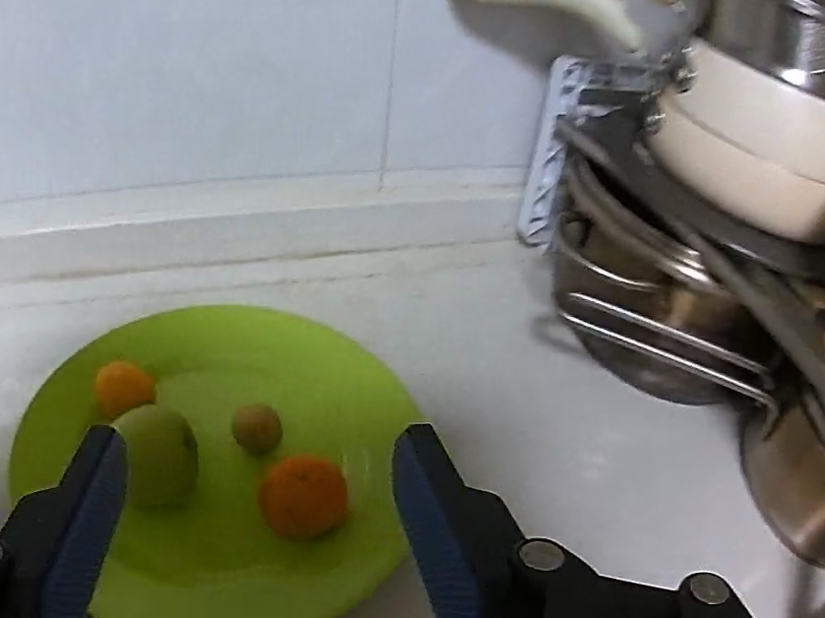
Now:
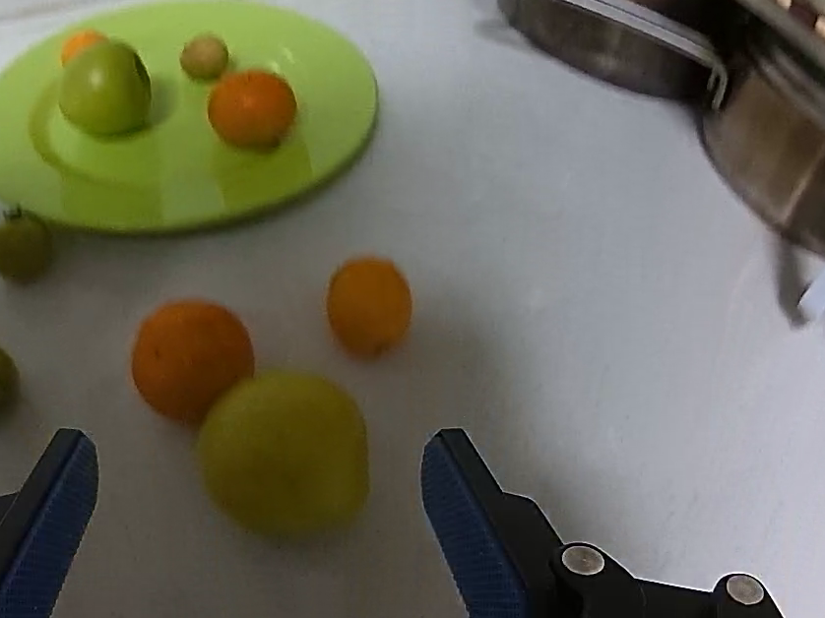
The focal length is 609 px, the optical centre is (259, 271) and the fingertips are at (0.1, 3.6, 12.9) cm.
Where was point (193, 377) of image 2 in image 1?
out of view
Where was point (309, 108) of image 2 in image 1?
[358, 489]
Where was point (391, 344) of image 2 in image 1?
out of view
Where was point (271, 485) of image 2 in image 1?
out of view
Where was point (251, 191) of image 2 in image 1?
[299, 611]
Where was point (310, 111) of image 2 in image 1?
[359, 494]
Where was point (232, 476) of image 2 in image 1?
out of view
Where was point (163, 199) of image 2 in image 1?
[213, 605]
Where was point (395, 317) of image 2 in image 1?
out of view
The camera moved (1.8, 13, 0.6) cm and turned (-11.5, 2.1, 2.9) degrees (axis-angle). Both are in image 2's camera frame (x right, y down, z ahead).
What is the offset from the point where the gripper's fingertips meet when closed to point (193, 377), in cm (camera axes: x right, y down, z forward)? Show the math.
In image 1: out of view, so can't triangulate
Depth by eye ≈ 18.2 cm
Right of the camera = (x - centre x) * depth / focal length = (193 - 259) * 18.2 / 609 = -2.0 cm
Down from the camera = (y - centre y) * depth / focal length = (377 - 271) * 18.2 / 609 = 3.2 cm
Offset = (right, down, depth) - fingertips = (-2.0, 3.2, 18.2) - (0.1, 3.6, 12.9) = (-2.1, -0.4, 5.3) cm
Between the fingers? no
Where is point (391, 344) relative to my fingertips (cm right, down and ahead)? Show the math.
In image 1: out of view, so can't triangulate
Depth by eye ≈ 21.1 cm
Right of the camera = (x - centre x) * depth / focal length = (391 - 259) * 21.1 / 609 = 4.6 cm
Down from the camera = (y - centre y) * depth / focal length = (344 - 271) * 21.1 / 609 = 2.5 cm
Offset = (right, down, depth) - fingertips = (4.6, 2.5, 21.1) - (0.1, 3.6, 12.9) = (4.5, -1.1, 8.2) cm
Between the fingers? no
